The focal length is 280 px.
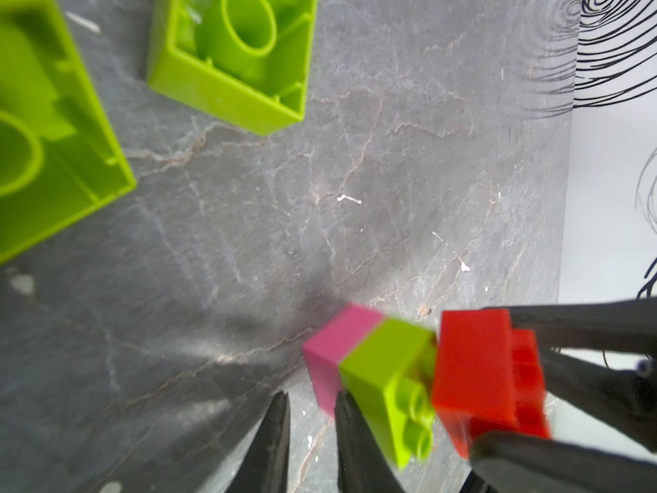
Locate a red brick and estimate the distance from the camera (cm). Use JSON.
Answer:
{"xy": [476, 372], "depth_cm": 7.9}

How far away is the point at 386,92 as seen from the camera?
0.13 m

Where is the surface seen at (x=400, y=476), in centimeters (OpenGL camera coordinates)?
(4.3, -13.2, -17.2)

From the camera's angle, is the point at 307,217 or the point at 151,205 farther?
the point at 307,217

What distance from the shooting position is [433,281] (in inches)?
7.14

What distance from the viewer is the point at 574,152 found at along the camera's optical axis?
1.634ft

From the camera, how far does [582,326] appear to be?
0.283 ft

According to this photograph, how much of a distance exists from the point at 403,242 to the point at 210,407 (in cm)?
11.4

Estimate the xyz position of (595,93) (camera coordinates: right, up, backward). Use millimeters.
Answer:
(430, 233, -481)

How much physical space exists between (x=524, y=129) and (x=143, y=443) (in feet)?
1.20

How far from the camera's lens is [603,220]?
0.49m

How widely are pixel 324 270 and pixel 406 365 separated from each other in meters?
0.04

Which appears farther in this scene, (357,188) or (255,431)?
(357,188)

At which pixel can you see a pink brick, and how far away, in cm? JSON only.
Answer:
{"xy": [339, 342], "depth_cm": 10.2}

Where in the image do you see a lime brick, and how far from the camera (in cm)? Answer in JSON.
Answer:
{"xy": [386, 367], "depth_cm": 8.7}

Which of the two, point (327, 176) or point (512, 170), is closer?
point (327, 176)

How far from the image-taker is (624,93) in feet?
1.52

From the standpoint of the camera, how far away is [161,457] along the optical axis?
0.07 m

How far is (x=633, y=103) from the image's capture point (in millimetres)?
458

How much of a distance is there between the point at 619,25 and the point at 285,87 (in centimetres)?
65.7
